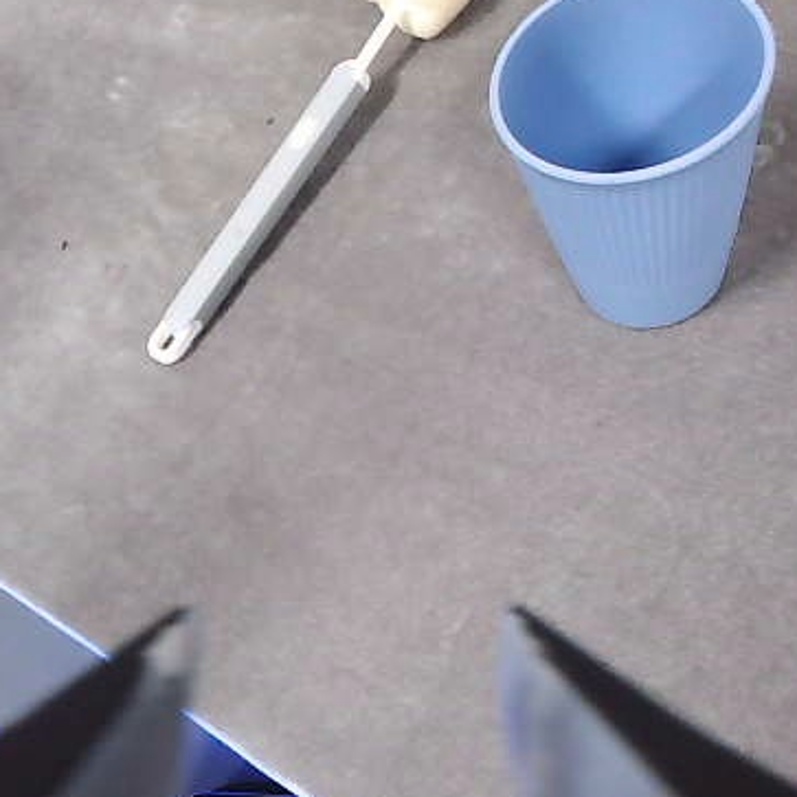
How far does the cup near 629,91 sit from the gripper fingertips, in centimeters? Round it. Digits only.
28
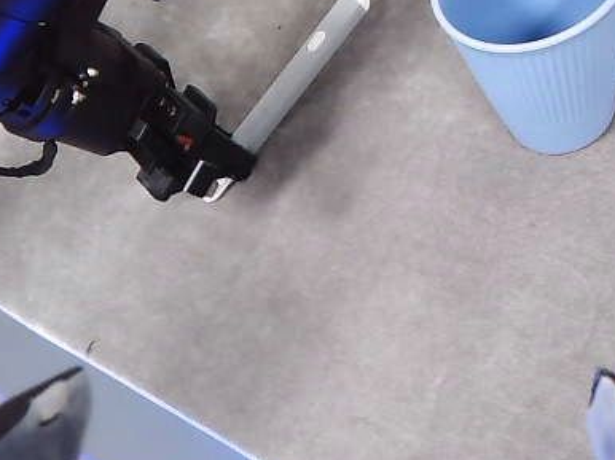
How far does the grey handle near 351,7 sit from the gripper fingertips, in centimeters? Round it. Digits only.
35
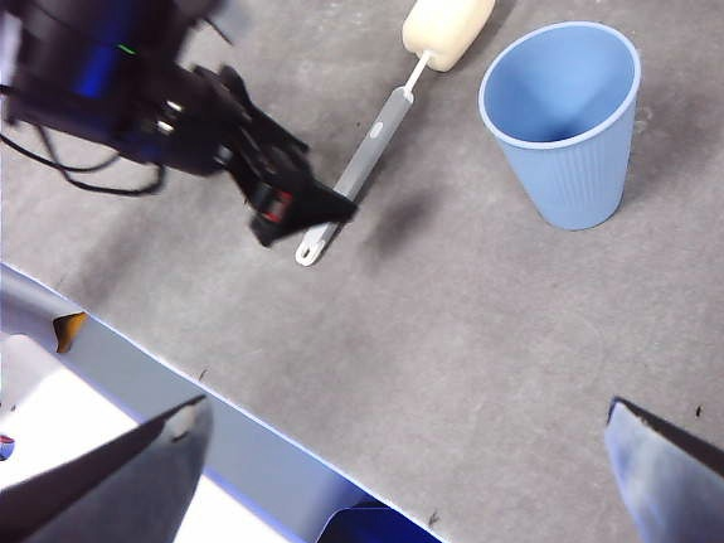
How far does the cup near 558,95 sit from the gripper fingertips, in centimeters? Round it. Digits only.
28
